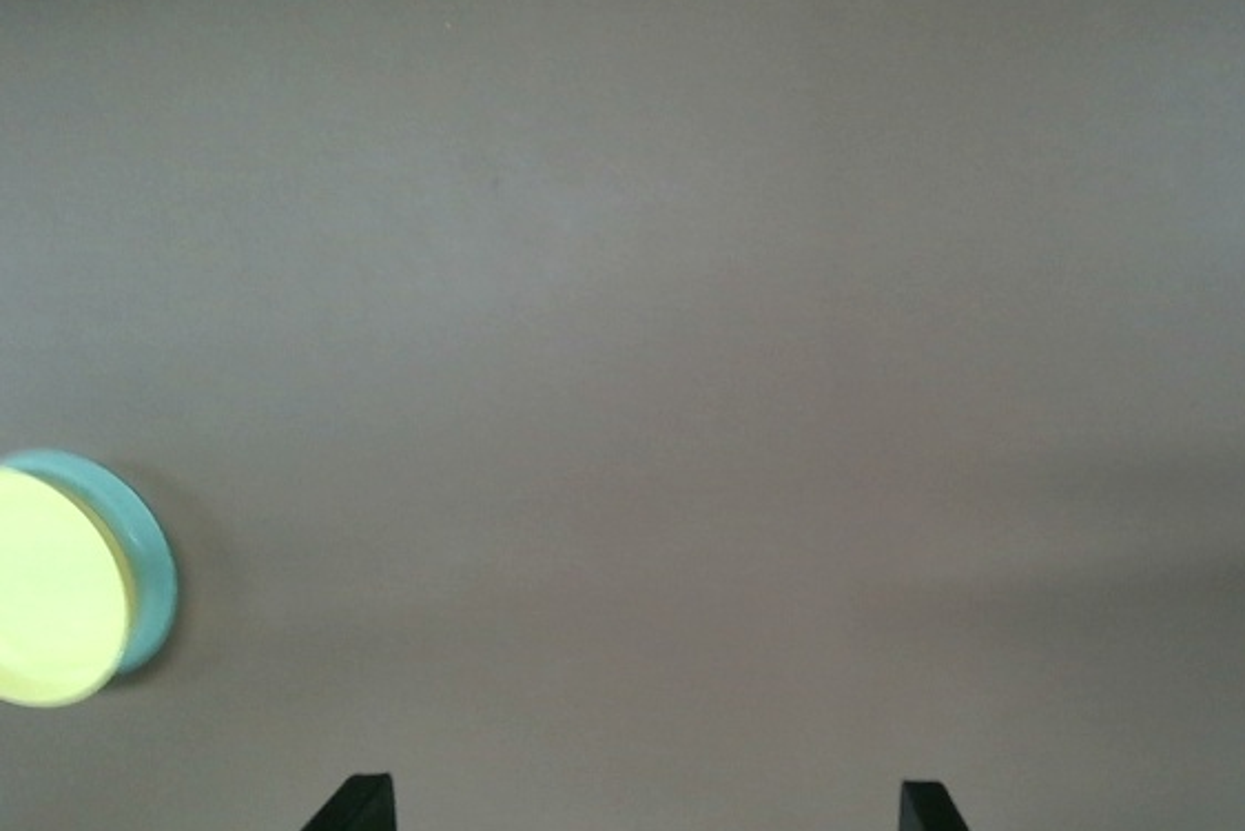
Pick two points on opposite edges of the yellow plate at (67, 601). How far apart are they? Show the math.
Actual span ≈ 15.7 cm
Edges: (66, 497), (66, 703)
Apparent span = 703 - 497 = 206 px
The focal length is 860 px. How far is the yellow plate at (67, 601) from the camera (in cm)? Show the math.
Depth = focal length * actual span / apparent span = 860 * 15.7 / 206 = 65.5 cm
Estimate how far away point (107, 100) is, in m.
0.584
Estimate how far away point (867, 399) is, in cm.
55.9
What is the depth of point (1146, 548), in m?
0.555
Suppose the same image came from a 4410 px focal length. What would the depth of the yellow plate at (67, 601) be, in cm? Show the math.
Depth = focal length * actual span / apparent span = 4410 * 15.7 / 206 = 336.1 cm
